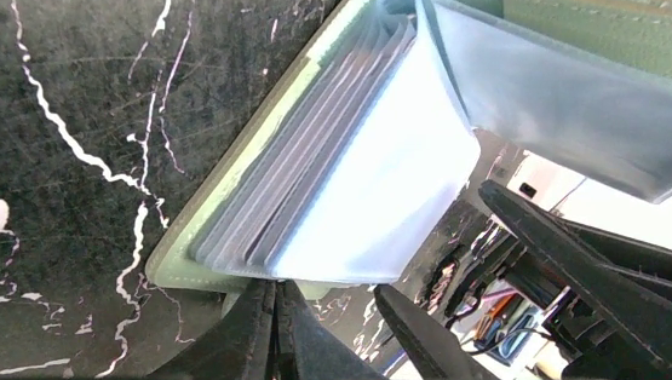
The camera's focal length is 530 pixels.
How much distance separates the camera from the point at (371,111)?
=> 4.5 inches
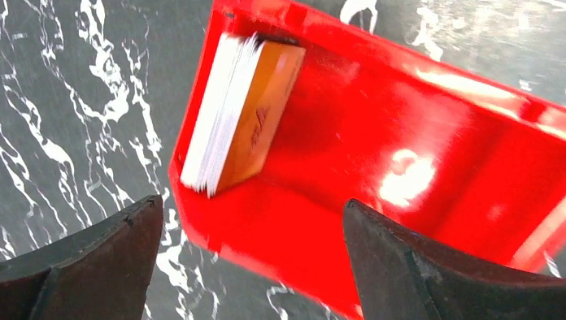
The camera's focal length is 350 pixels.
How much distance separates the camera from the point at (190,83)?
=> 9.3 inches
